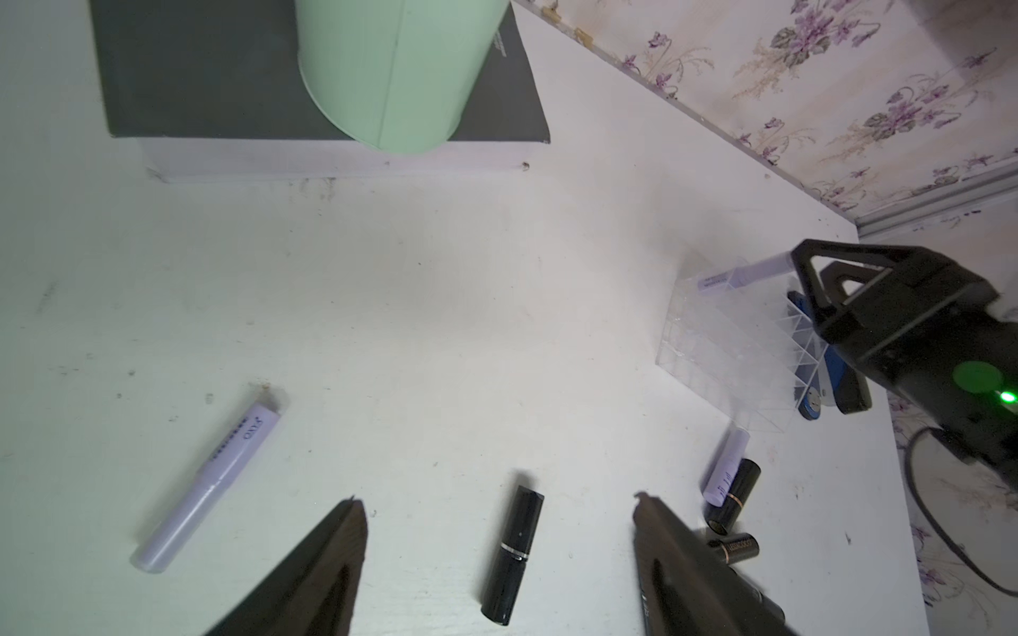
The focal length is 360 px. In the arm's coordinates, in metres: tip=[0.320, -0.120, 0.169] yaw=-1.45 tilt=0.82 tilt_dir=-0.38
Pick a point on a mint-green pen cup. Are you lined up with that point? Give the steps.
Mint-green pen cup: at (390, 56)
Going straight down, the gripper lands at: (390, 448)
Gap right in the image ~ -0.031 m
Gap up in the image ~ 0.178 m
Image right, in the arm's axes = (cos(yaw), sin(yaw)) = (cos(-1.45), sin(-1.45)) = (0.121, -0.993)
Image up, in the arm's axes = (-sin(yaw), cos(yaw)) = (0.993, 0.121)
Move = gap right * image right + gap up * image up = -0.031 * (0.121, -0.993) + 0.178 * (0.993, 0.121) = (0.173, 0.052) m
Goal = tip + move = (0.320, -0.120) + (0.173, 0.052) = (0.493, -0.068) m
Distance to move = sqrt(0.173**2 + 0.052**2) = 0.181 m
Lined up (within 0.02 m)? 0.181 >= 0.02, so no
